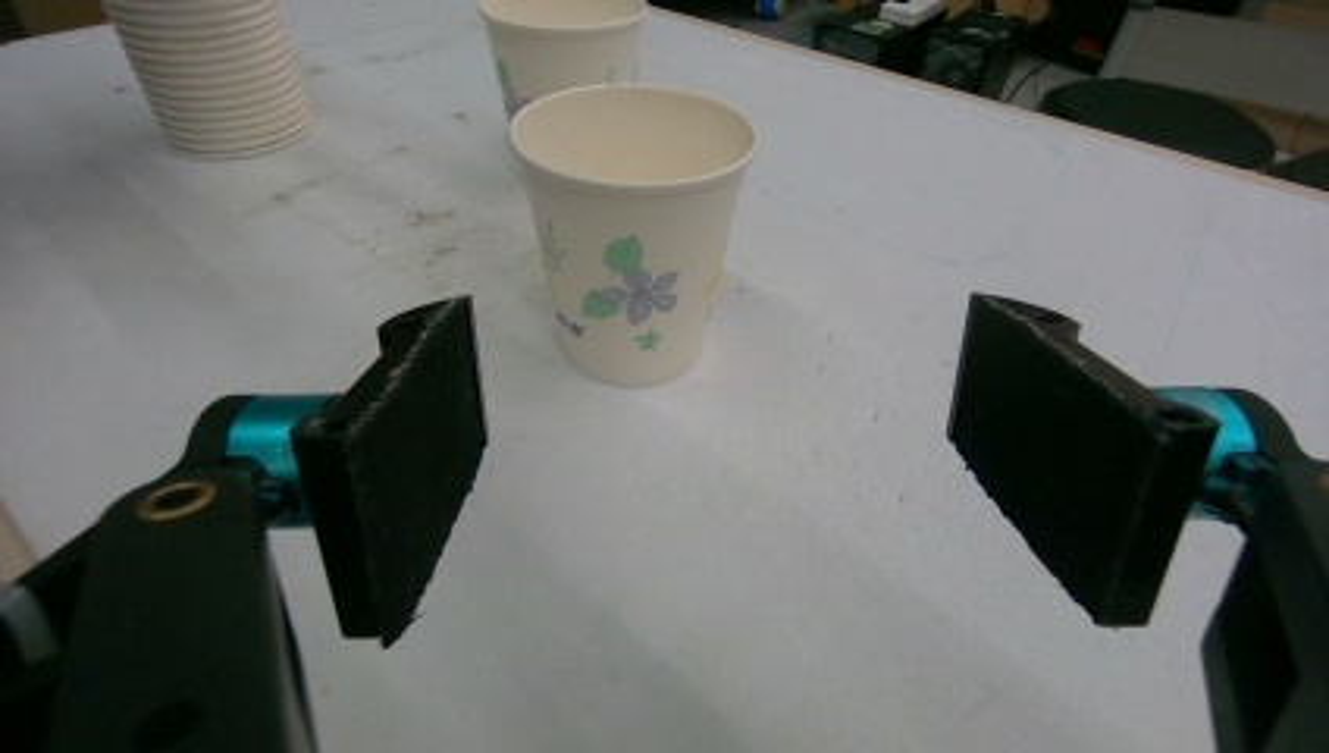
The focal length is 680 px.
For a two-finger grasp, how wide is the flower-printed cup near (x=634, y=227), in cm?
About 5.8 centimeters.
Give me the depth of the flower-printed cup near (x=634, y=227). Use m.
0.190 meters from the camera.
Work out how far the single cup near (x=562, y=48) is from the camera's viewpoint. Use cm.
Looks like 27.4 centimeters.
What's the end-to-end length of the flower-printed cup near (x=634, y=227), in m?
Maybe 0.099 meters.
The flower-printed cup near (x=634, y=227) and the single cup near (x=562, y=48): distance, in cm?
approx 12.8 centimeters
